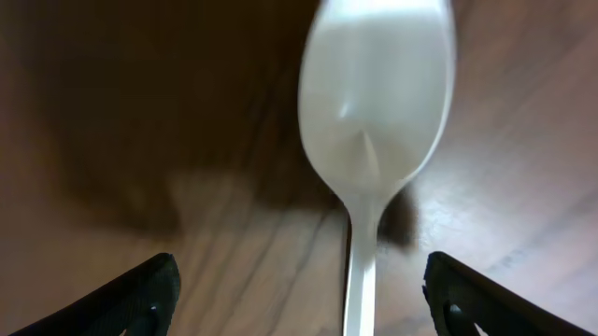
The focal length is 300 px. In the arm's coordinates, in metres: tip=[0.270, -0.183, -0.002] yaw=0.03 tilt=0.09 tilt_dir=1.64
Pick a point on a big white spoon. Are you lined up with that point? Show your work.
Big white spoon: pixel (375, 103)
Where the gripper would land: (296, 256)
Error right in the image ≈ 0.020 m
Error up in the image ≈ 0.054 m
Image right, in the arm's axes = (cos(yaw), sin(yaw)) = (cos(0.03), sin(0.03)) = (1.000, 0.030)
Image up, in the arm's axes = (-sin(yaw), cos(yaw)) = (-0.030, 1.000)
Move = error right × image right + error up × image up = 0.020 × (1.000, 0.030) + 0.054 × (-0.030, 1.000) = (0.018, 0.055) m
New position = tip + move = (0.270, -0.183) + (0.018, 0.055) = (0.288, -0.128) m
Length of the move = √(0.018² + 0.055²) = 0.058 m
Lined up (within 0.02 m)? 0.058 ≥ 0.02, so no
